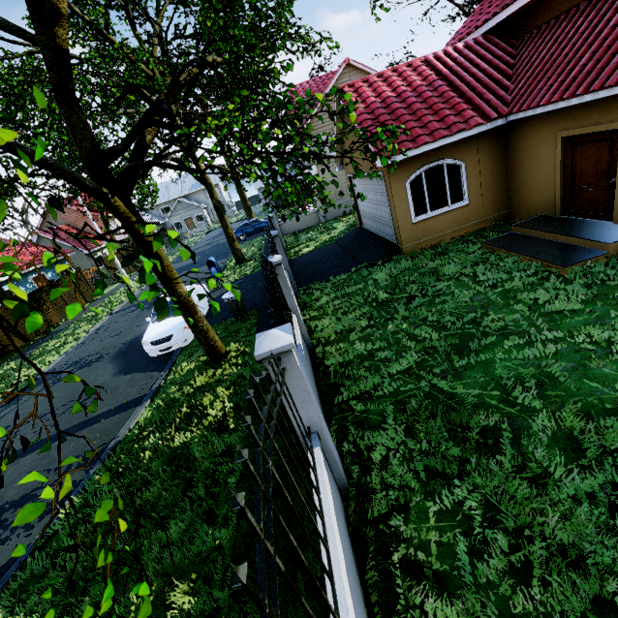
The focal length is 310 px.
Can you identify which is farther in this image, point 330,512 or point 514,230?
point 514,230

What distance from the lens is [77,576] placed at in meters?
4.29

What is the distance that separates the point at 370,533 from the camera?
11.4 feet

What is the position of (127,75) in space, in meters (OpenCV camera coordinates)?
(-7.08, -9.13, 12.09)

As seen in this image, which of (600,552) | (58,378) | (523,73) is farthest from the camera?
(58,378)

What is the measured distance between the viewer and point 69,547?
5.01 meters

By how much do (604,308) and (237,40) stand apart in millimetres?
9286

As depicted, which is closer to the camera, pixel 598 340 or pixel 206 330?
pixel 598 340

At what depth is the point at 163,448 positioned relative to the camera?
6.11m

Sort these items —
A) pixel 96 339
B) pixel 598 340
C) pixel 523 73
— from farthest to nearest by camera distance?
pixel 96 339
pixel 523 73
pixel 598 340

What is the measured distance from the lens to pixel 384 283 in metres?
9.23

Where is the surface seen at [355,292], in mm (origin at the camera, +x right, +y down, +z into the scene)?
(1467, -543, 9851)

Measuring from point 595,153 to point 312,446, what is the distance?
31.3 ft

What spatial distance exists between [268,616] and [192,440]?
223 inches

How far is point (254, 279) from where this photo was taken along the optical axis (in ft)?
50.1

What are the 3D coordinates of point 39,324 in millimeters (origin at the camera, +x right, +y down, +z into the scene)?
(-1680, 93, 1932)

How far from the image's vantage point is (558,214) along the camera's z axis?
8.88 m

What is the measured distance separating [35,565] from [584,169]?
13942 mm

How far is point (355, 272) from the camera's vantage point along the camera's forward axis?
11311mm

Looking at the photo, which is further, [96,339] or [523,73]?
[96,339]

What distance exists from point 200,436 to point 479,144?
452 inches

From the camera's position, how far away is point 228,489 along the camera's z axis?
4.94 meters

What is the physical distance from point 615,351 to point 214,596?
20.9 feet
